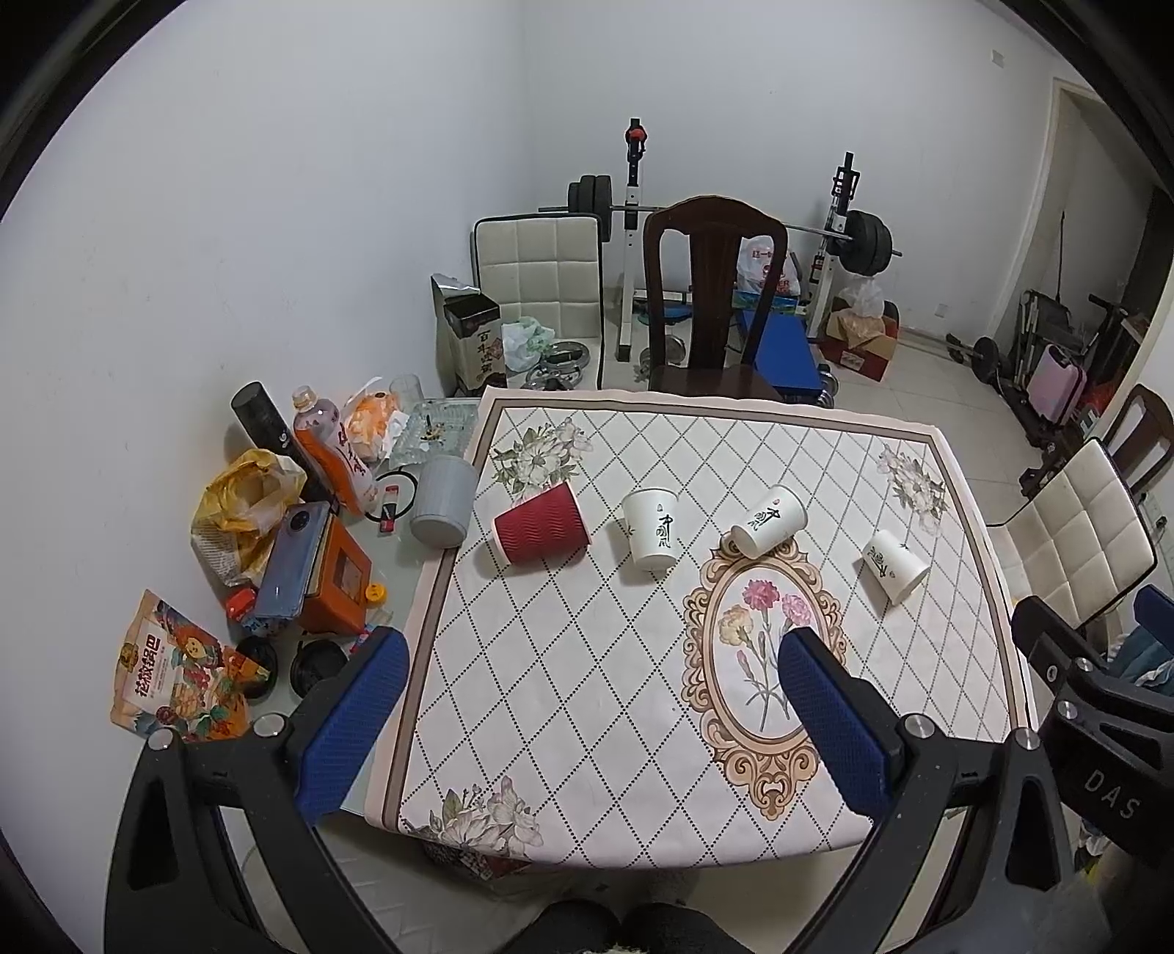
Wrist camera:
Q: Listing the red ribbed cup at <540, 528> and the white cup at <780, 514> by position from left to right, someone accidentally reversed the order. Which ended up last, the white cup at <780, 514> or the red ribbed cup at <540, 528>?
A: the red ribbed cup
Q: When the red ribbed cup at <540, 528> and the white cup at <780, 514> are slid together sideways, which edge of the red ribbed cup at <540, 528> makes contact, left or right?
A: right
